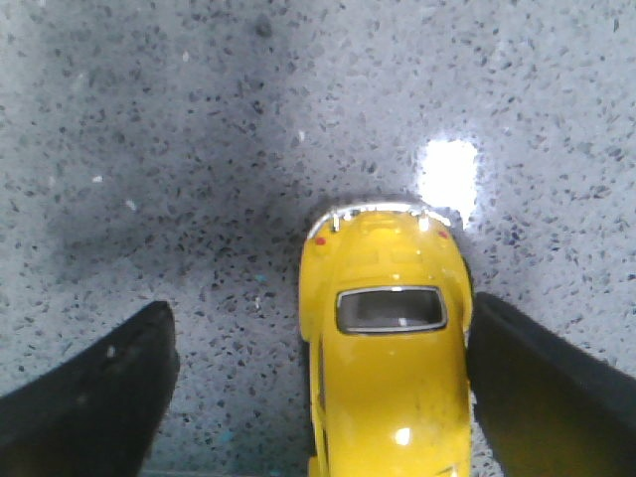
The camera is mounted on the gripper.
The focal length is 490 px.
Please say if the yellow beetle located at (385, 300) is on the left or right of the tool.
Right for the yellow beetle.
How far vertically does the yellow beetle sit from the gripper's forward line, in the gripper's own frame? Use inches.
It's 0.6 in up.
